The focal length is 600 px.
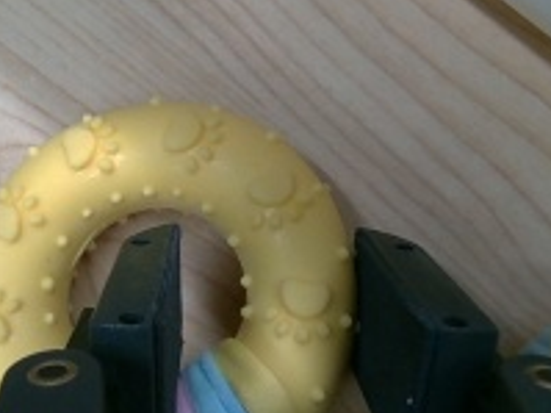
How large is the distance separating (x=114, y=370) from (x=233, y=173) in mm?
34

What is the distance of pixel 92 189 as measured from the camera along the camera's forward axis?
0.295 ft

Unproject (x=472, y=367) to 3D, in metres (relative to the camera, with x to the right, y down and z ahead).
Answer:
(0.023, 0.019, 0.071)

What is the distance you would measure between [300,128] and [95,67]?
0.149ft

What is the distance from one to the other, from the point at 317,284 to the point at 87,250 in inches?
1.64

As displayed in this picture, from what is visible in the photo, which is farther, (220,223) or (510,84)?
(510,84)

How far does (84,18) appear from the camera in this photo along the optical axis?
13.0 cm

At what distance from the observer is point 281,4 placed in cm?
12.9

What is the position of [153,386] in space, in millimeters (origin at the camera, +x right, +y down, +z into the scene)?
(-15, 22, 70)

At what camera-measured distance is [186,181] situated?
3.52 inches

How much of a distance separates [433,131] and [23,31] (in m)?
0.089

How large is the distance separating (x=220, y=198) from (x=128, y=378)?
0.031 m

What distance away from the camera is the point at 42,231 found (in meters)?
0.089

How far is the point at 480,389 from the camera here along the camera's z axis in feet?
0.234

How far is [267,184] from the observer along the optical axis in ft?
0.290

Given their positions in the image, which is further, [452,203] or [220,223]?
[452,203]

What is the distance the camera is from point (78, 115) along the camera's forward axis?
0.125 meters

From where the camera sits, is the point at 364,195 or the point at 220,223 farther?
the point at 364,195

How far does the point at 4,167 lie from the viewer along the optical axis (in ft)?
0.402

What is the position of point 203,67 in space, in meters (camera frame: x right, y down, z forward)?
(-0.015, -0.028, 0.126)
